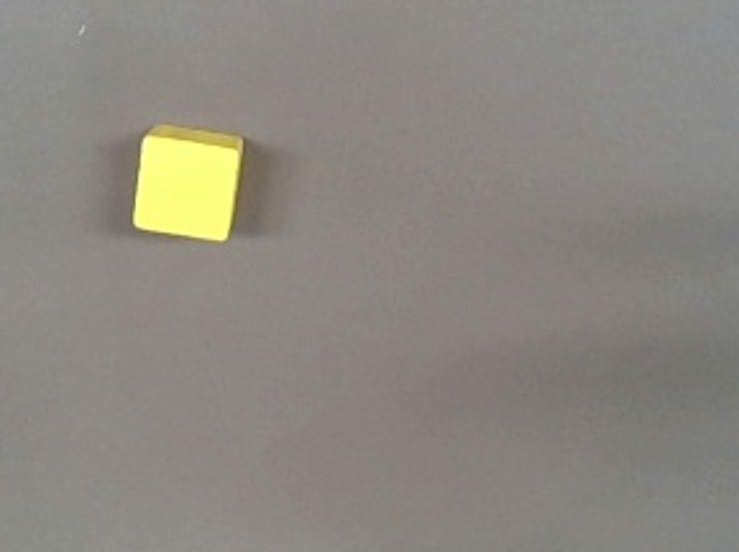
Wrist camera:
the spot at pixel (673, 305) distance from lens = 0.592 m
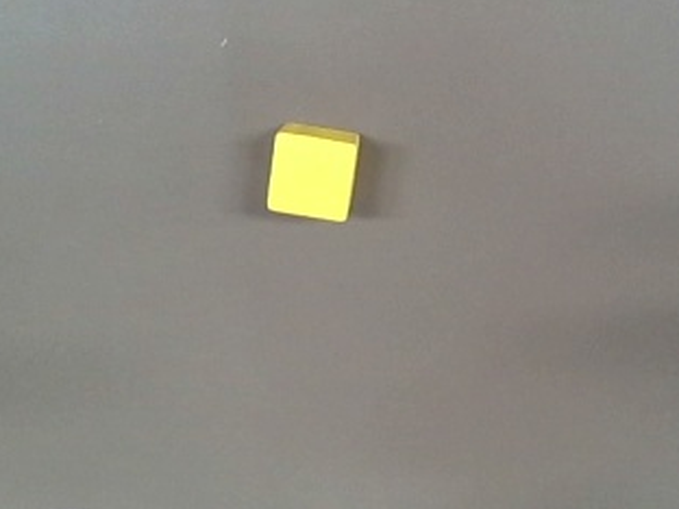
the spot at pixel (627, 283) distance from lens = 0.568 m
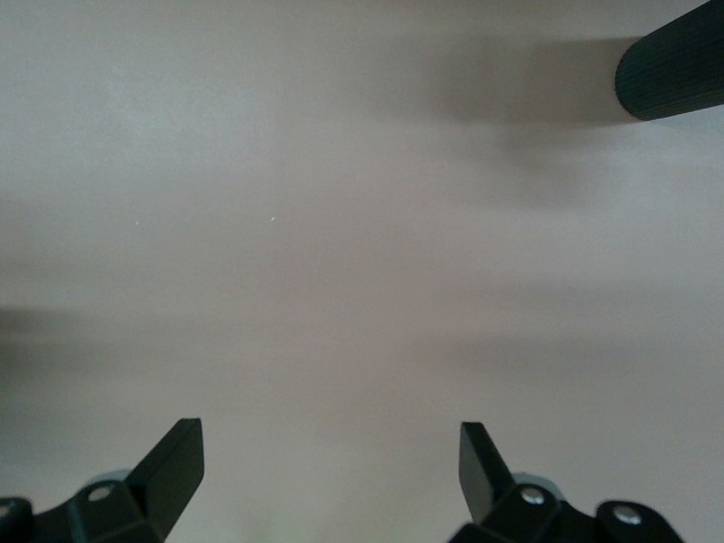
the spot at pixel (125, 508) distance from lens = 0.104 m
